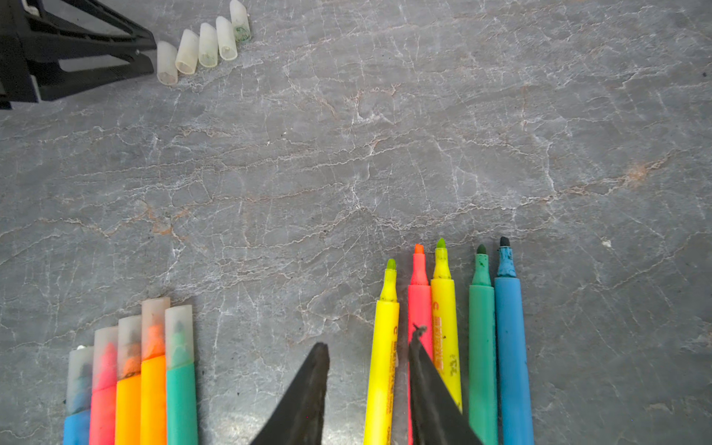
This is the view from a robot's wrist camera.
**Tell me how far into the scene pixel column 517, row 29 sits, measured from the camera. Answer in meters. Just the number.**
0.229

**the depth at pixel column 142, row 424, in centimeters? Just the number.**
15.2

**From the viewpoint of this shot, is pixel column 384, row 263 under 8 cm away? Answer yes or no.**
No.

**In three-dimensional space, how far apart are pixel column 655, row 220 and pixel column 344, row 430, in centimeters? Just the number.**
24.6

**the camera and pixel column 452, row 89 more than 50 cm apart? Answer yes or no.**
No.

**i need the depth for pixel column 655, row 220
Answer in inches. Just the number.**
6.9

